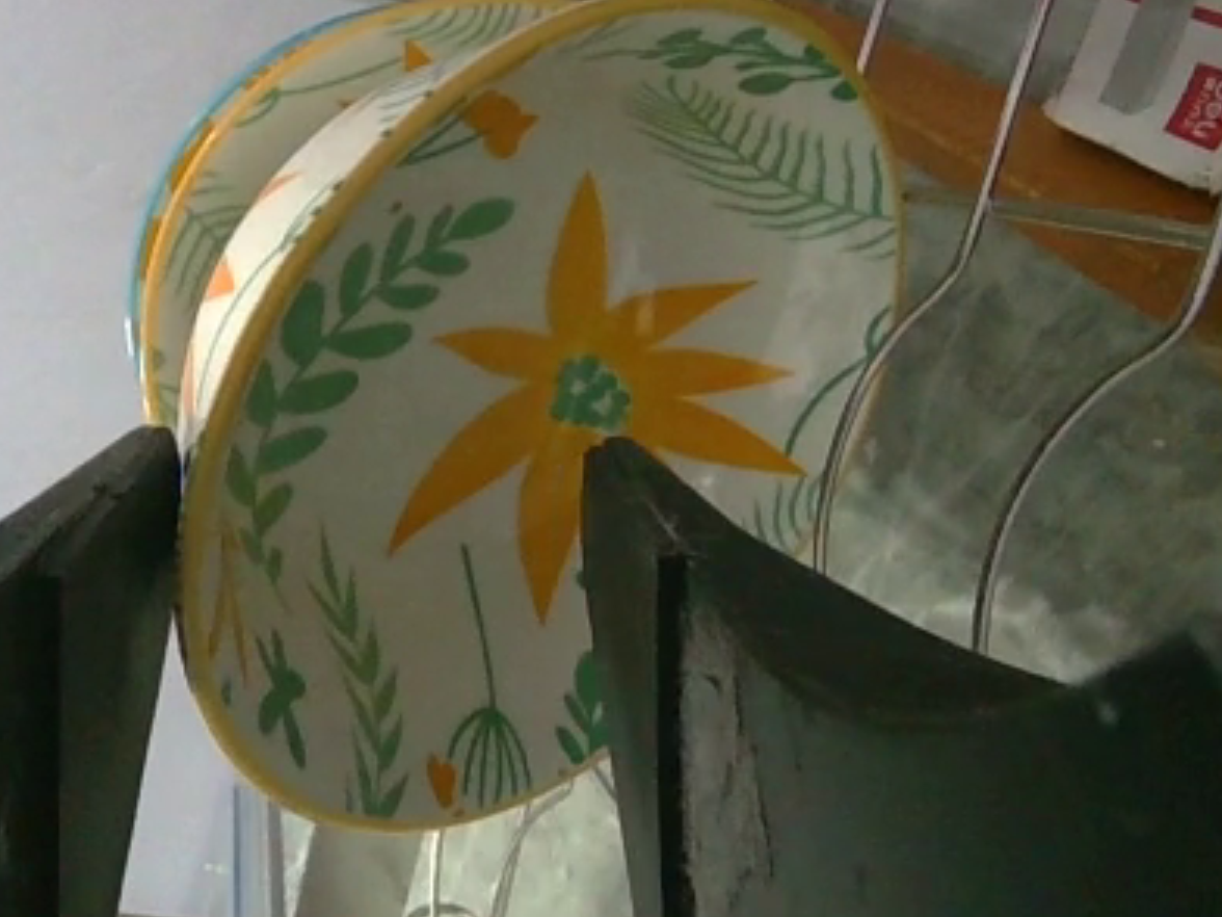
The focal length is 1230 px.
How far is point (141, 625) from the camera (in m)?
0.13
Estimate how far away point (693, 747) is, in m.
0.09
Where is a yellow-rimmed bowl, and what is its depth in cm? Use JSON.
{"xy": [612, 223], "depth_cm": 16.2}
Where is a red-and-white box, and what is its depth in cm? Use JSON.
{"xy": [1167, 73], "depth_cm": 16.8}
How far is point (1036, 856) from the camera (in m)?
0.05
